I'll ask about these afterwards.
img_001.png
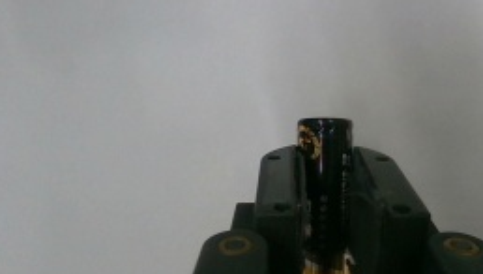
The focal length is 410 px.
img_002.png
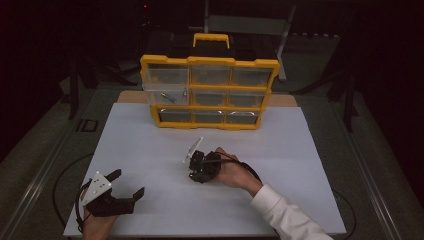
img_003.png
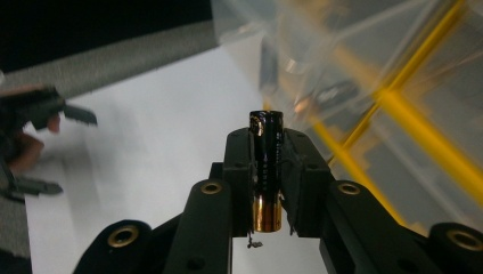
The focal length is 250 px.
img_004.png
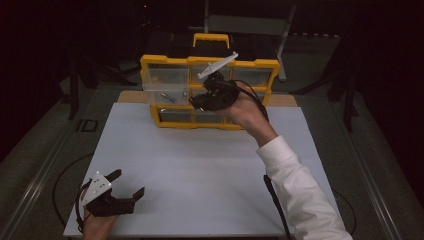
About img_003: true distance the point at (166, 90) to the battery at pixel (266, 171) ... 40.9 cm.
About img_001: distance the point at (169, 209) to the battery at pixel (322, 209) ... 8.2 cm.
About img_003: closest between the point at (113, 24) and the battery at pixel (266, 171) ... The battery at pixel (266, 171).
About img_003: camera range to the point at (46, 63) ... 122.2 cm.
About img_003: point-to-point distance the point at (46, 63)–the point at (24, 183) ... 128.5 cm.
